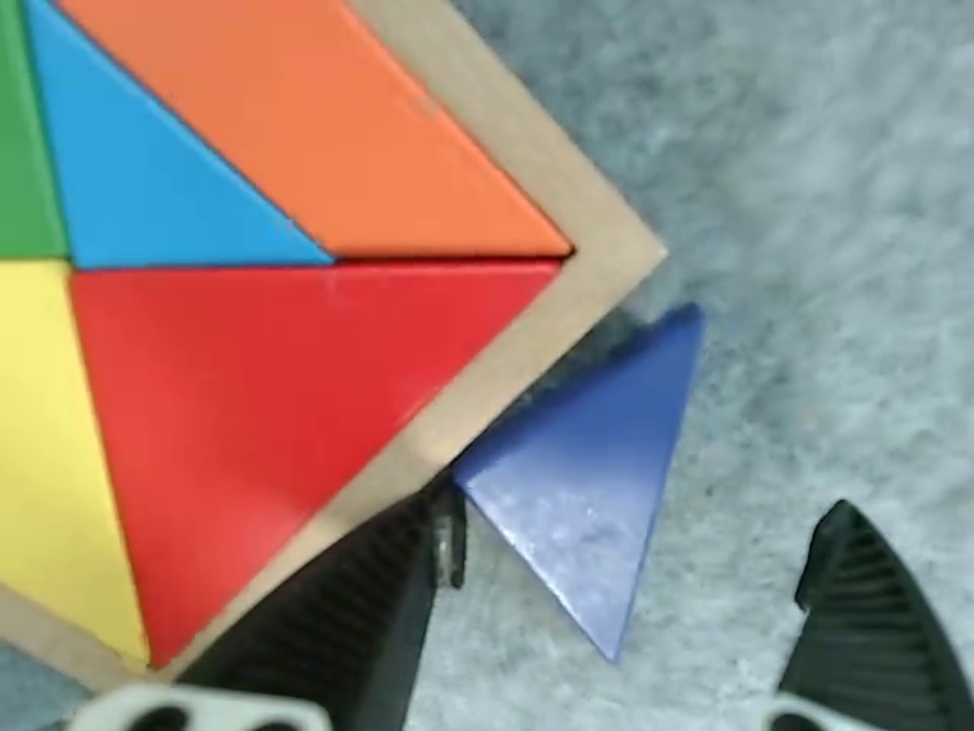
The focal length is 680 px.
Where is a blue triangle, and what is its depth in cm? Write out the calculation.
Pixel: (149, 198)
Edge pixels: (72, 250), (184, 126)
Size in the image = sqrt((184 - 72)**2 + (250 - 126)**2) = 167 px
Real size ~ 2.3 cm
Distance from the camera = focal length * real size / size in the image = 680 * 2.3 / 167 = 9.4 cm
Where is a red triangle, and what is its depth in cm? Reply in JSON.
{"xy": [251, 387], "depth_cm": 9.9}
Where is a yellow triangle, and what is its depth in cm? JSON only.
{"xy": [63, 549], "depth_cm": 10.7}
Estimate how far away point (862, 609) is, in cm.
8.8
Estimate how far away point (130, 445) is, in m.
0.101
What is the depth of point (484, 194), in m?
0.093
